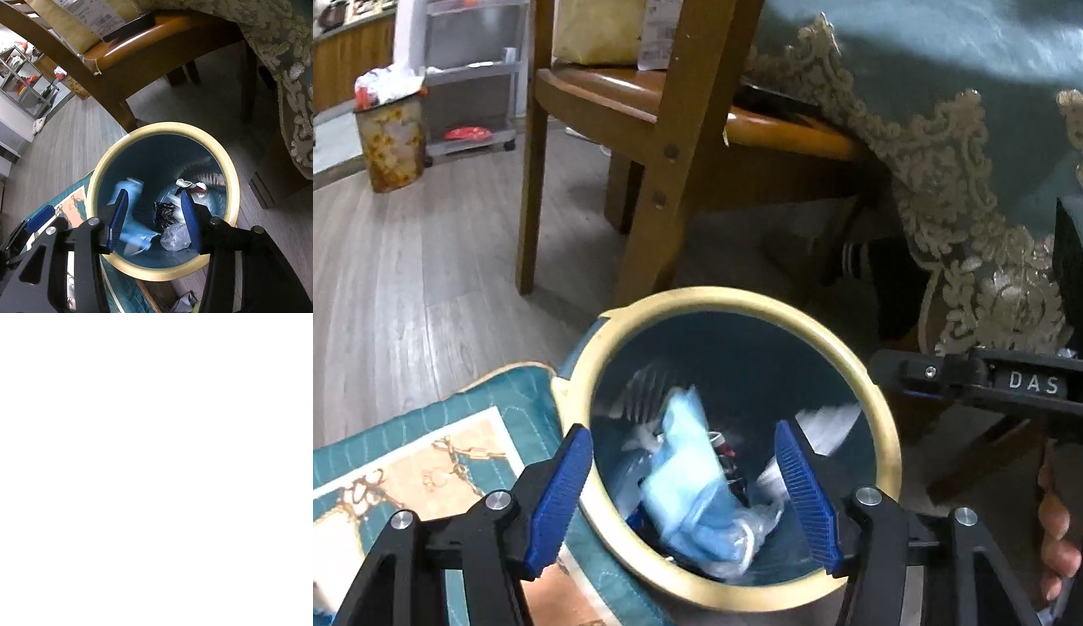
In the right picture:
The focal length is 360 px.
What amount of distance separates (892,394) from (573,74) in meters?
0.50

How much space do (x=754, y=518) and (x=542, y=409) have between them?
216mm

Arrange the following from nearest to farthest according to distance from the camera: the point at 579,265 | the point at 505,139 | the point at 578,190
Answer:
1. the point at 579,265
2. the point at 578,190
3. the point at 505,139

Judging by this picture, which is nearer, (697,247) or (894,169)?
(894,169)

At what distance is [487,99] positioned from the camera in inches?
36.77

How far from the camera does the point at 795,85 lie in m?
0.33

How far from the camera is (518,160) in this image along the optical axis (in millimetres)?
979

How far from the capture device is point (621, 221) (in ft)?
2.56

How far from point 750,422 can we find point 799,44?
0.43 m

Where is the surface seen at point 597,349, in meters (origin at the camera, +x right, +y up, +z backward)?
(-0.068, -0.025, -0.237)

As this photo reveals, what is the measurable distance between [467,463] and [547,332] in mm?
394

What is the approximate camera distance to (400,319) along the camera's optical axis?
479 millimetres

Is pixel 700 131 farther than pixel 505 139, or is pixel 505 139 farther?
pixel 505 139

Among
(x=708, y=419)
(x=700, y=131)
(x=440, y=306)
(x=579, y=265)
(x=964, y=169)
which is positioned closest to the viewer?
(x=700, y=131)

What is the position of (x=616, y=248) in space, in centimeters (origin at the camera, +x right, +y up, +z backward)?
(-17.5, 14.2, -75.9)

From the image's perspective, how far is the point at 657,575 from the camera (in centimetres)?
14.6

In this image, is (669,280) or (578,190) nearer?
(669,280)

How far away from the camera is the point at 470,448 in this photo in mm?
187

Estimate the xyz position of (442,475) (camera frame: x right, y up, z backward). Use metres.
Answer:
(-0.164, -0.102, -0.168)

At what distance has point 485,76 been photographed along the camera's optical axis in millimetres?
857

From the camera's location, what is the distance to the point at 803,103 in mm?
254

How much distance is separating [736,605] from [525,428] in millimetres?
172

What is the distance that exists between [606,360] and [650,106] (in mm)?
191
